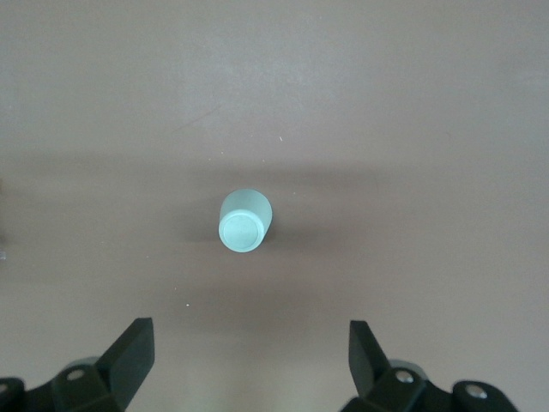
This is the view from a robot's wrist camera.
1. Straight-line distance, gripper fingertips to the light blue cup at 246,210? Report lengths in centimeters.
About 25.2 cm
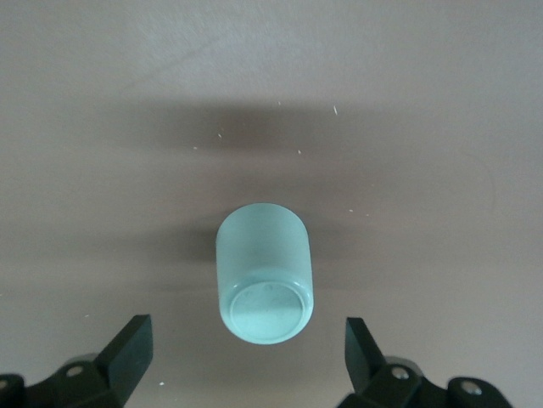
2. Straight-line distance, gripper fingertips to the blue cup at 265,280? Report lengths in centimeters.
About 2.8 cm
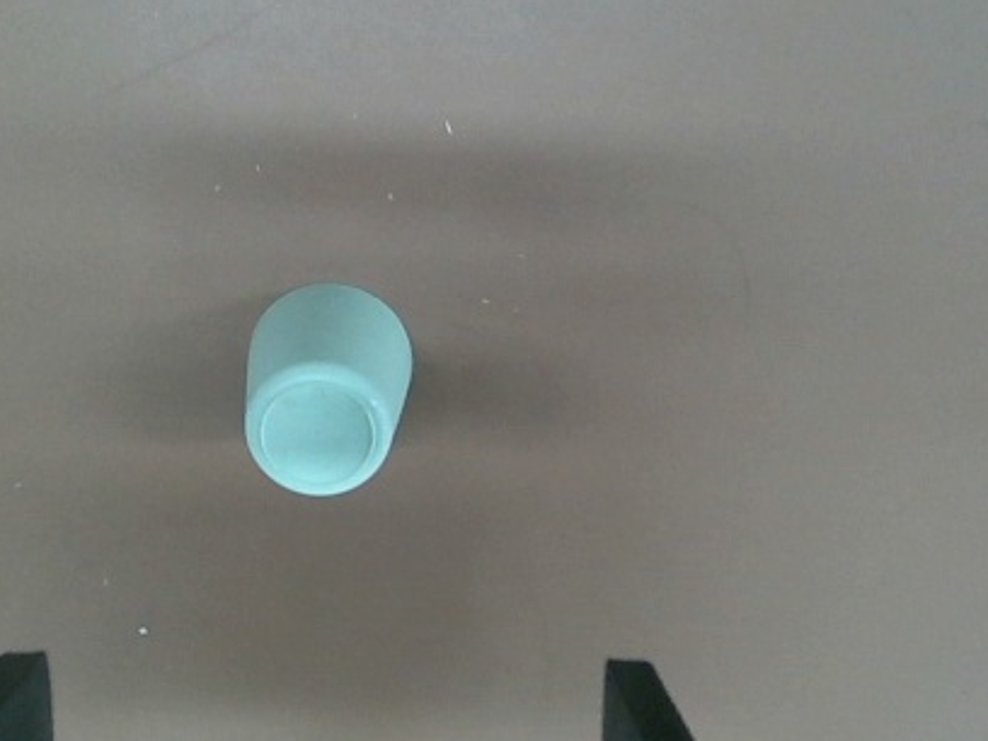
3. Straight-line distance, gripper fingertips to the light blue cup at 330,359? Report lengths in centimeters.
About 20.5 cm
